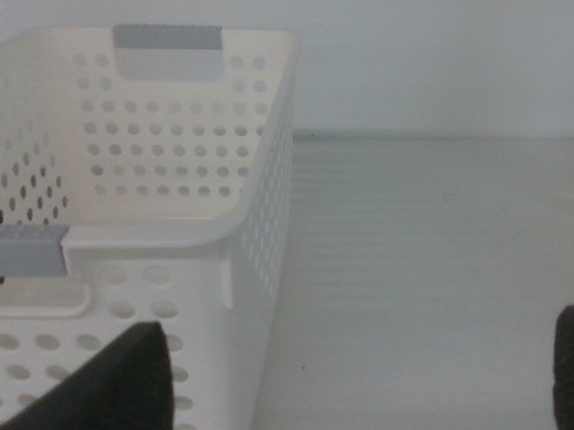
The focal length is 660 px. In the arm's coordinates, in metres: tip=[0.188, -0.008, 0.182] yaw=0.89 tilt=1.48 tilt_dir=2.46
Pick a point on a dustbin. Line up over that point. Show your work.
Dustbin: at (103, 207)
Going straight down, the gripper lands: below the picture
Gap right in the picture: about -0.181 m
Gap up in the picture: about 0.333 m
Picture right, in the arm's axes = (cos(yaw), sin(yaw)) = (cos(0.89), sin(0.89)) = (0.629, 0.777)
Picture up, in the arm's axes = (-sin(yaw), cos(yaw)) = (-0.777, 0.629)
Move = gap right * picture right + gap up * picture up = -0.181 * (0.629, 0.777) + 0.333 * (-0.777, 0.629) = (-0.373, 0.069) m
Goal = tip + move = (0.188, -0.008) + (-0.373, 0.069) = (-0.185, 0.061) m
Length of the move = sqrt((-0.373)^2 + 0.069^2) = 0.379 m
Already lined up (within 0.02 m)? 0.379 >= 0.02, so no
